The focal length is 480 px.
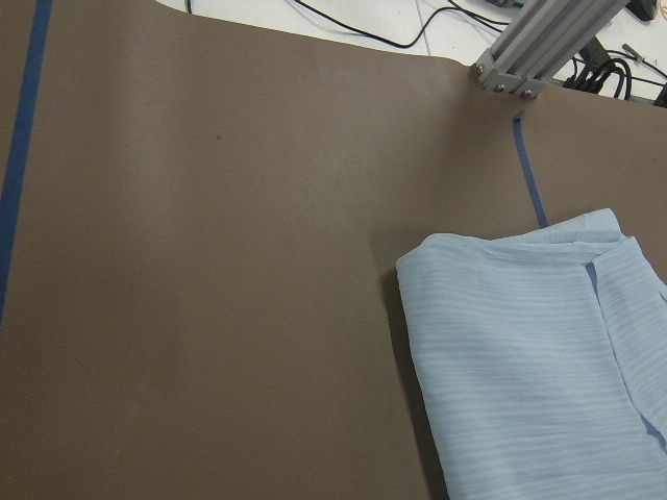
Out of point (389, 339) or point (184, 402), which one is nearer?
point (184, 402)

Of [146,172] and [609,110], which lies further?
[609,110]

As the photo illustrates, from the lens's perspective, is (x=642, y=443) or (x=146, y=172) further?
(x=642, y=443)

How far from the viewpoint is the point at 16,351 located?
0.250m

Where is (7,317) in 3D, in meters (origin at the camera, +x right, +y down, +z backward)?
(-0.172, 0.034, -0.255)

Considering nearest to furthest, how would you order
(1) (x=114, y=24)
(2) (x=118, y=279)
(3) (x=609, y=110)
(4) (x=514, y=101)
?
(2) (x=118, y=279)
(1) (x=114, y=24)
(4) (x=514, y=101)
(3) (x=609, y=110)

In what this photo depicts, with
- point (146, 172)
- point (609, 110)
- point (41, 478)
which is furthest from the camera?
point (609, 110)

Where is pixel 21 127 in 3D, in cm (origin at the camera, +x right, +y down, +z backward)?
(-19.3, -7.7, -29.8)

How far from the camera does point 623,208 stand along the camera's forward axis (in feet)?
1.515

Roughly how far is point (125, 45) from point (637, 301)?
0.453 meters

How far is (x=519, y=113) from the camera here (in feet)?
1.525

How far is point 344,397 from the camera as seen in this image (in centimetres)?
29.9

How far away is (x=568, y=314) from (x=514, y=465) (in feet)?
0.437

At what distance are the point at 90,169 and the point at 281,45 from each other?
0.615 feet

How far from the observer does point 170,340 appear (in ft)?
0.911

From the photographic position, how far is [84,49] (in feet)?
1.098

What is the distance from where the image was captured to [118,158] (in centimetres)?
31.1

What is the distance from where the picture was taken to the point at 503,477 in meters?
0.302

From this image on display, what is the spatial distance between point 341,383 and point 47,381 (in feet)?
0.531

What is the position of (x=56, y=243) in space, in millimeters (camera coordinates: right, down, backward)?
(-159, -6, -278)

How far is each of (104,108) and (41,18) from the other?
84 millimetres

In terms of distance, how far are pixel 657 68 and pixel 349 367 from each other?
0.843 metres

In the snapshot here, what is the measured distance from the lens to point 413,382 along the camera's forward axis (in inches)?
12.67
